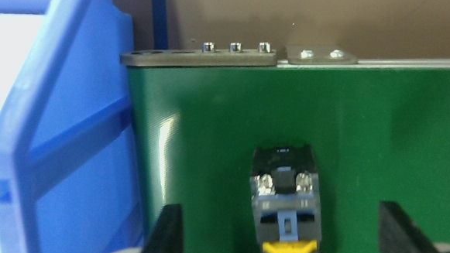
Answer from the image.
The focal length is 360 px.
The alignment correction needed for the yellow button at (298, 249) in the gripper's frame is 1.2 centimeters right and 2.6 centimeters down.
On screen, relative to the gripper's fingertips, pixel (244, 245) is lower.
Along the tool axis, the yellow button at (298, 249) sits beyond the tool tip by 1.7 centimeters.
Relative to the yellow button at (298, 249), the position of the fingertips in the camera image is higher.
